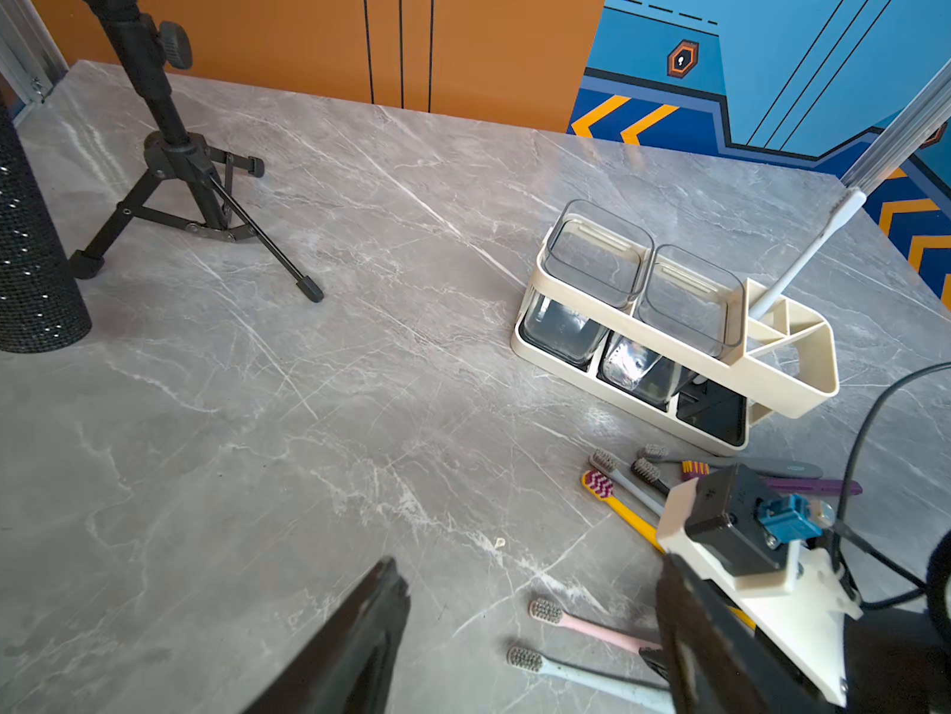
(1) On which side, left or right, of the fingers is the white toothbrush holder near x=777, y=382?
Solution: Right
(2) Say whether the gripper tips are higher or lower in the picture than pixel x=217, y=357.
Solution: Lower
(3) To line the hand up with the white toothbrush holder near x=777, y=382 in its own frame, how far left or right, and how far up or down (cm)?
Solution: Right by 16.9 cm and down by 5.5 cm
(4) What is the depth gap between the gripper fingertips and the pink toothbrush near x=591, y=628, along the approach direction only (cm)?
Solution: 9.6 cm
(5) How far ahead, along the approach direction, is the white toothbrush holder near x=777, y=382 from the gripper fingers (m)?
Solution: 0.174 m
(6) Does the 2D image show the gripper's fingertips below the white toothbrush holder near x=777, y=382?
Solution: Yes
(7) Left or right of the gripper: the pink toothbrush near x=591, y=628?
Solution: Right
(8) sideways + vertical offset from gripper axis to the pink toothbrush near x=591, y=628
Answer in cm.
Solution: Right by 3.9 cm and down by 18.5 cm
